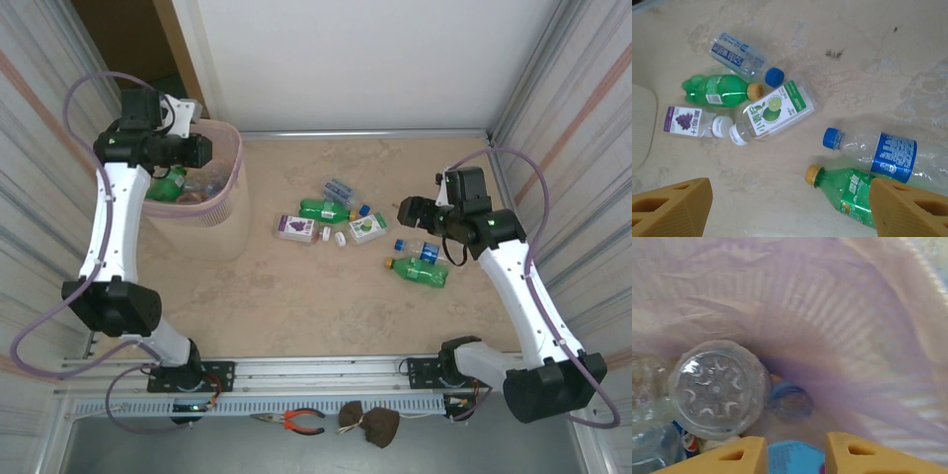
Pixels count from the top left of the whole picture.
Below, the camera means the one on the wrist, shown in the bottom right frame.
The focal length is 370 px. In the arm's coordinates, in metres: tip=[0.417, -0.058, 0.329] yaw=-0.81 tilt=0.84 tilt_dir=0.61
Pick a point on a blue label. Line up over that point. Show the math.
Blue label: pixel (794, 469)
Spot straight below the gripper: (744, 457)
Offset right in the image ≈ 0.016 m
Offset up in the image ≈ -0.007 m
Image right, in the arm's axes = (cos(yaw), sin(yaw)) = (cos(-0.81), sin(-0.81)) = (0.689, -0.724)
Image up, in the arm's axes = (-sin(yaw), cos(yaw)) = (0.724, 0.689)
Move = offset right × image right + offset up × image up = 0.016 × (0.689, -0.724) + (-0.007) × (0.724, 0.689) = (0.006, -0.016) m
Target = tip + move = (0.417, -0.058) + (0.006, -0.016) = (0.423, -0.074) m
Distance to move = √(0.006² + (-0.016)²) = 0.017 m
Lined up before moving (within 0.02 m)? 0.017 < 0.02, so yes
